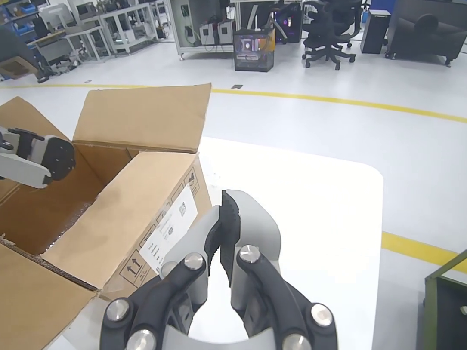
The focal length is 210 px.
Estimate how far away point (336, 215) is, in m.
0.40
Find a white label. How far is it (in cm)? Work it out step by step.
Location: (180, 216)
Endpoints: (147, 263), (193, 197)
Size in the image = √((193 − 147)² + (263 − 197)²) = 80 px
True size ≈ 12.4 cm
Distance from the camera = focal length × true size / size in the image = 210 × 12.4 / 80 = 32.5 cm
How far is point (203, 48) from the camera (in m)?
3.04
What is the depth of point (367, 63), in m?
2.42
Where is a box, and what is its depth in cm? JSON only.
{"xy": [20, 290], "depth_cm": 20.3}
